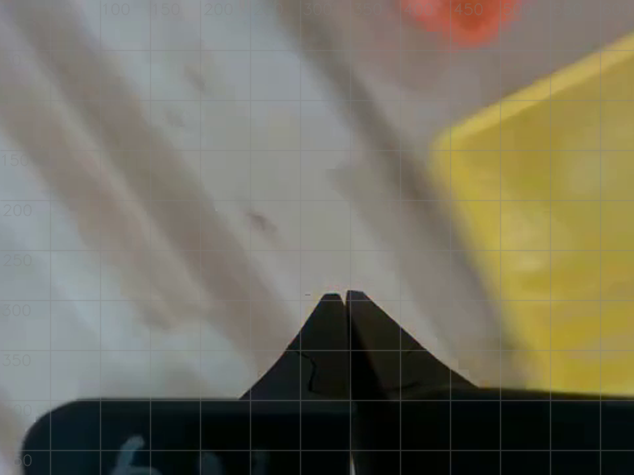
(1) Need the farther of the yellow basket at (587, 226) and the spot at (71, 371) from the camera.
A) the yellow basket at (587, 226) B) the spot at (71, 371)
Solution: B
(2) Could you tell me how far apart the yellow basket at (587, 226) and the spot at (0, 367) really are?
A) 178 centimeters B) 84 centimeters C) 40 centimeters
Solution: C
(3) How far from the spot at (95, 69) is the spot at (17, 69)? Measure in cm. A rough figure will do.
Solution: 5 centimeters
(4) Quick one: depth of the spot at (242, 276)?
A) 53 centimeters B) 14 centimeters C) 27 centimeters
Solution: C
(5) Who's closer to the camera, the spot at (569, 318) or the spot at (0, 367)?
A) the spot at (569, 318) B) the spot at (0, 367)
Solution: A
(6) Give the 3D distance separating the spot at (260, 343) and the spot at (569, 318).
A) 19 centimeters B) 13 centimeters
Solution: A
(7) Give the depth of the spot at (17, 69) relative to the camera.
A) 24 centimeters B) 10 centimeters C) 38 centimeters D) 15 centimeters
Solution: A
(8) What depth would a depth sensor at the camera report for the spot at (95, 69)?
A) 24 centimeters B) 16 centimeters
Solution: A
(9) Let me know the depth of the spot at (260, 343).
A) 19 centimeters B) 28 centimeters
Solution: B
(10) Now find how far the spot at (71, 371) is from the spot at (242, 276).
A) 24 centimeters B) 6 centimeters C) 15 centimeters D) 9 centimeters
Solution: C
